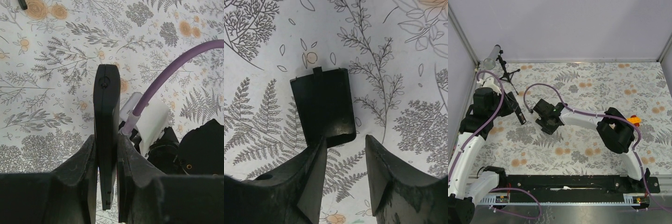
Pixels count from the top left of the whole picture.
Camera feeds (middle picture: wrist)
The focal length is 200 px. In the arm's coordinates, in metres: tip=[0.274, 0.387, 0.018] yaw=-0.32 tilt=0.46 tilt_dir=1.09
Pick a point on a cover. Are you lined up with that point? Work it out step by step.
Cover: pixel (323, 105)
Where the gripper would land: (345, 137)
Error right in the picture: about -0.014 m
Error up in the picture: about 0.027 m
Picture right, in the arm's axes = (cos(yaw), sin(yaw)) = (cos(-0.32), sin(-0.32)) = (0.949, -0.315)
Picture up, in the arm's axes = (-sin(yaw), cos(yaw)) = (0.315, 0.949)
Move = error right * picture right + error up * picture up = -0.014 * (0.949, -0.315) + 0.027 * (0.315, 0.949) = (-0.005, 0.030) m
Goal = tip + move = (0.274, 0.387) + (-0.005, 0.030) = (0.269, 0.417) m
Distance to move = sqrt((-0.005)^2 + 0.030^2) = 0.030 m
Lined up (within 0.02 m)? 0.030 >= 0.02, so no
